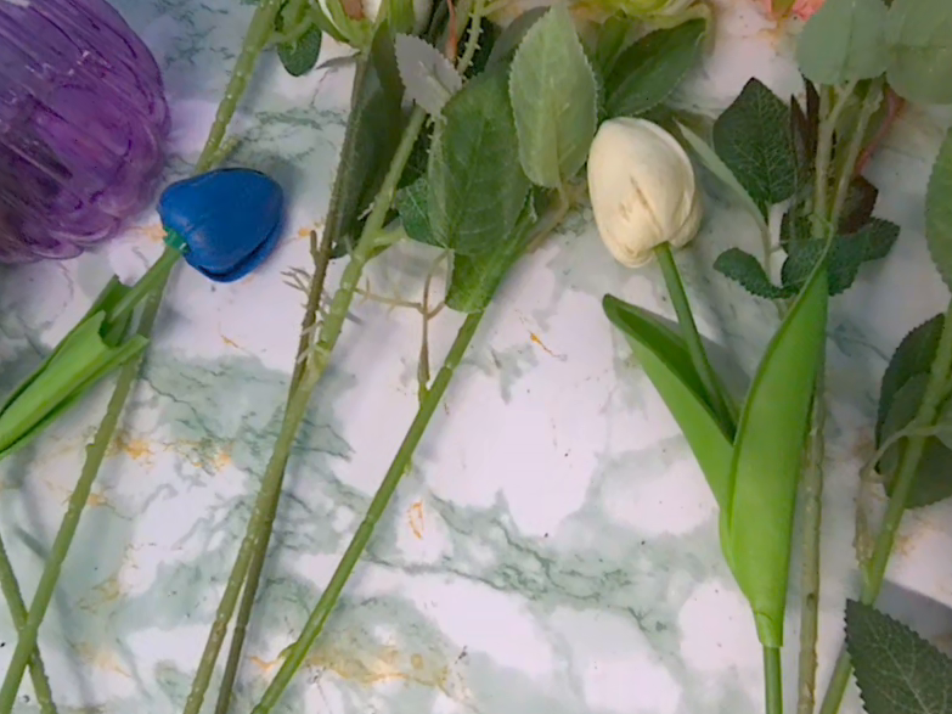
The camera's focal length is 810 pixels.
Distance of the small flower at (637, 162) from the lens, in centimeters? Number only. 26.0
How far should the jaws open to grab the small flower at (637, 162), in centimeters? Number only. 3.4
